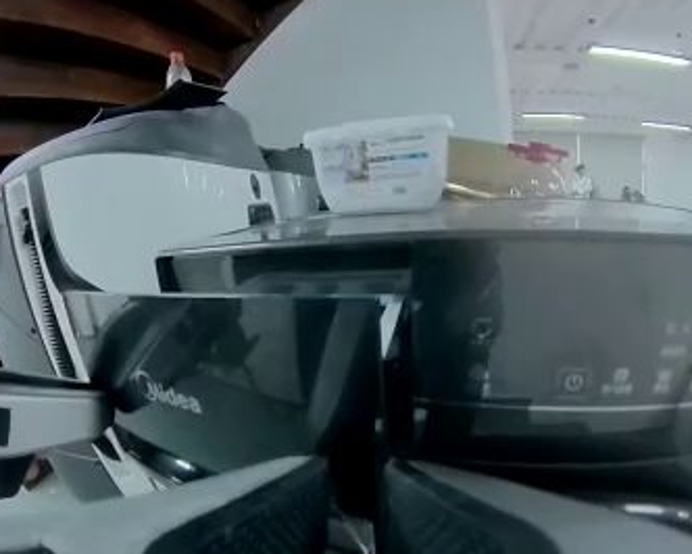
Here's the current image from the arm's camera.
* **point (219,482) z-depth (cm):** 7.3
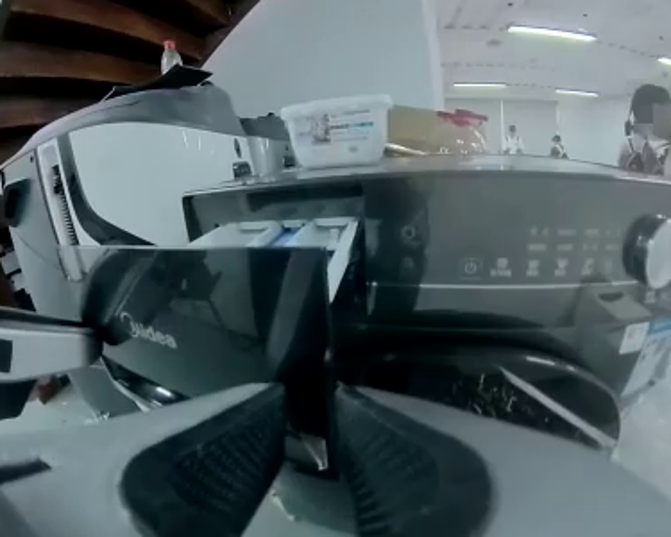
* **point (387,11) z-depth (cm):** 114.7
